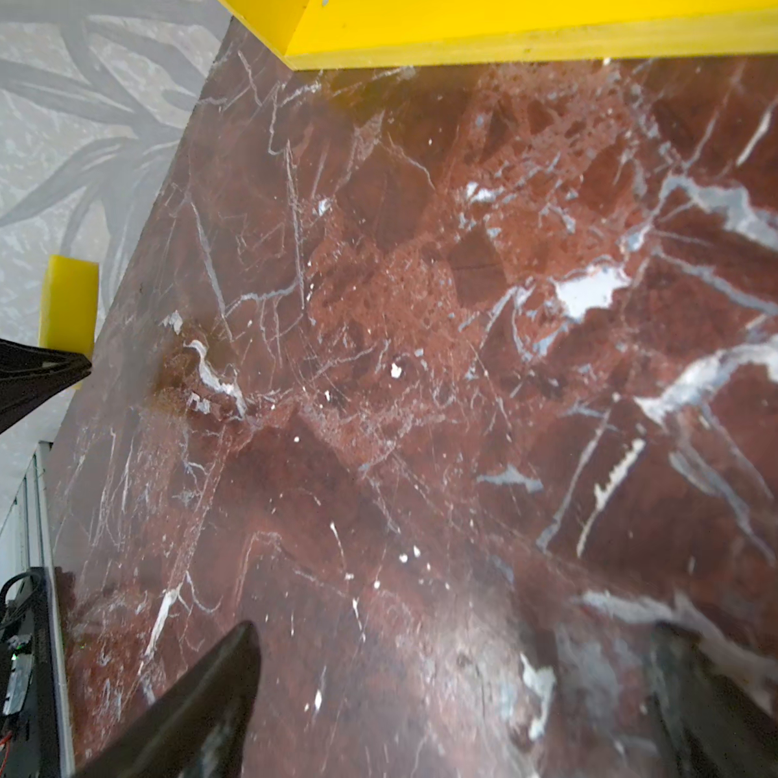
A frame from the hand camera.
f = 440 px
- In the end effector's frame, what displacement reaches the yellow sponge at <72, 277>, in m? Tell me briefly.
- 0.290 m left, 0.009 m up and 0.286 m forward in the hand's frame.
